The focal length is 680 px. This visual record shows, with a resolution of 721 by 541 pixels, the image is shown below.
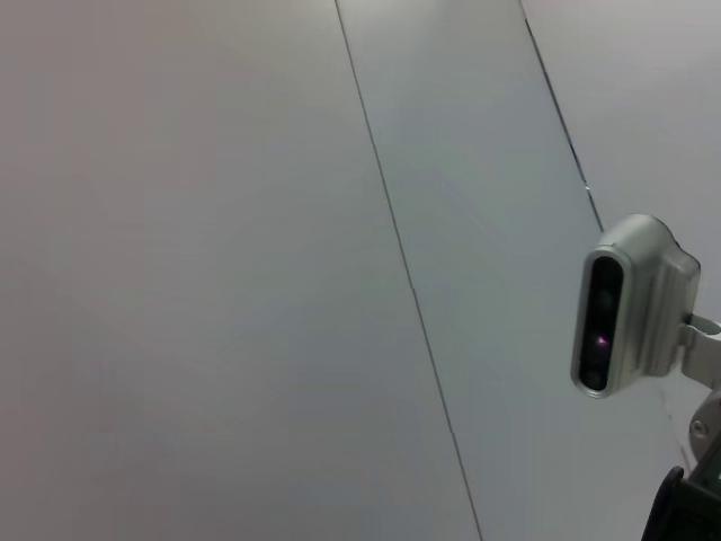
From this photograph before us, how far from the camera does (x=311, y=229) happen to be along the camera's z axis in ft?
1.862

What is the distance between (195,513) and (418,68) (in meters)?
0.511

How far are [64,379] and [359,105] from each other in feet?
1.247

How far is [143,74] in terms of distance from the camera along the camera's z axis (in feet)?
1.695

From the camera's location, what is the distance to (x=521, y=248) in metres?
0.746

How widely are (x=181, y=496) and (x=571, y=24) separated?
2.374ft

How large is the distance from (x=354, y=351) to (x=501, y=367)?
0.586 feet

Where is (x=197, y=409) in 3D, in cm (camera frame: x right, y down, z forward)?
(-10.2, 9.0, 45.3)

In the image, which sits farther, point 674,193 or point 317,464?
point 674,193

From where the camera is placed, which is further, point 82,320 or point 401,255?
point 401,255

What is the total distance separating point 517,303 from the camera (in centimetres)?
70.8

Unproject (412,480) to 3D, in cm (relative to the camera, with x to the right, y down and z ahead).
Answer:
(4.7, 16.4, 54.4)

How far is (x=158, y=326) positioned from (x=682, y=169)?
0.632 m

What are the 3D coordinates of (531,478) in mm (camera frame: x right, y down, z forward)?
(163, 188, 632)

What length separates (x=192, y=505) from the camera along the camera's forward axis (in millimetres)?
429

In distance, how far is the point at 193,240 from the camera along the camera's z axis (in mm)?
494

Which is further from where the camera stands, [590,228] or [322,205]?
[590,228]

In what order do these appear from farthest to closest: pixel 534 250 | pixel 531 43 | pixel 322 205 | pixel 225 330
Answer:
pixel 531 43, pixel 534 250, pixel 322 205, pixel 225 330

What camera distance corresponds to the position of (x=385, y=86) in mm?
695

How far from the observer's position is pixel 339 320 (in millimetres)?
554

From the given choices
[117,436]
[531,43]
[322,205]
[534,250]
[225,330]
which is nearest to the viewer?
[117,436]

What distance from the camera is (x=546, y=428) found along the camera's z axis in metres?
0.669

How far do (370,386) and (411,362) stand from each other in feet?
0.177
